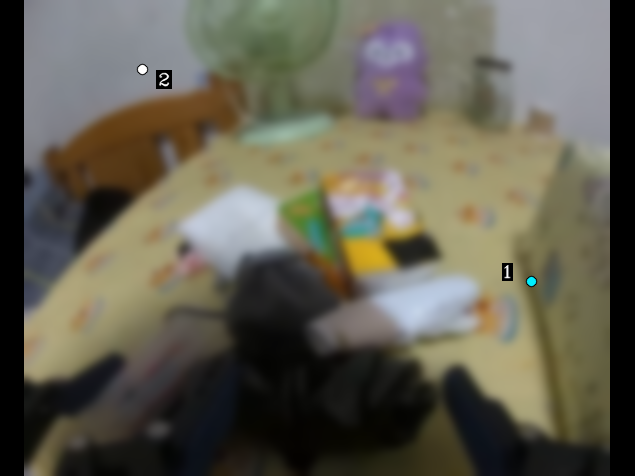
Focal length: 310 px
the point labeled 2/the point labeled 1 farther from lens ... the point labeled 2
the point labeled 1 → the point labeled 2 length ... 94.0 cm
